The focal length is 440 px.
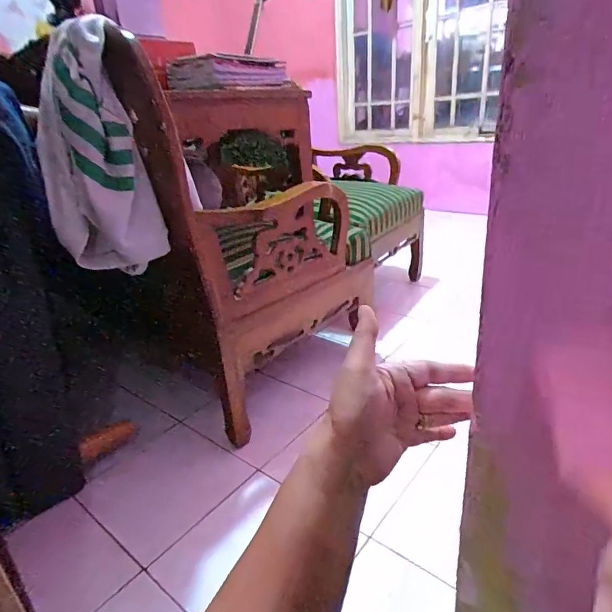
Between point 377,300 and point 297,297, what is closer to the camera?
point 297,297

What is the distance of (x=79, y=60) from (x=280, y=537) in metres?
0.752

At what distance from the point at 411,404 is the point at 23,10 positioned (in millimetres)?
2596

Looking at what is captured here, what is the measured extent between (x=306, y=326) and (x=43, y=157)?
67.7 centimetres

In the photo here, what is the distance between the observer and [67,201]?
2.411 feet

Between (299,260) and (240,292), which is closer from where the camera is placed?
(240,292)

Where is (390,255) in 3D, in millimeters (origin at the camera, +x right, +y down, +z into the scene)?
(321, -191, 1663)

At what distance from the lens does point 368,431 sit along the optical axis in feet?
1.050

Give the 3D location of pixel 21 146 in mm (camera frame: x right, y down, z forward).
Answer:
(-442, -248, 683)

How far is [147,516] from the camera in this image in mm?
922

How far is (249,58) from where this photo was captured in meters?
1.025

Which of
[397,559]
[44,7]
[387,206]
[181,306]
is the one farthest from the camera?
[44,7]

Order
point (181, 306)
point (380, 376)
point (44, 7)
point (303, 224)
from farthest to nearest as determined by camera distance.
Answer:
point (44, 7)
point (303, 224)
point (181, 306)
point (380, 376)

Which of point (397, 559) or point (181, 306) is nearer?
point (397, 559)

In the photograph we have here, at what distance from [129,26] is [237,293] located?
26.90 inches

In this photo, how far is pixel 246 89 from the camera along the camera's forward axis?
103.0 cm

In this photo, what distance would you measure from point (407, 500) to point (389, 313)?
0.932m

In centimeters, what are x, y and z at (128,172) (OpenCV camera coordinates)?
(-31.0, -23.3, 76.6)

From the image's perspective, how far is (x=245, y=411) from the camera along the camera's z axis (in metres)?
1.075

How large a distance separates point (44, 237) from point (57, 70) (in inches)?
10.44

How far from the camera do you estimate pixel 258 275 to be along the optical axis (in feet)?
3.204

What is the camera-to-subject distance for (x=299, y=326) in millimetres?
1128

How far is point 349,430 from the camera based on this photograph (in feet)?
1.009
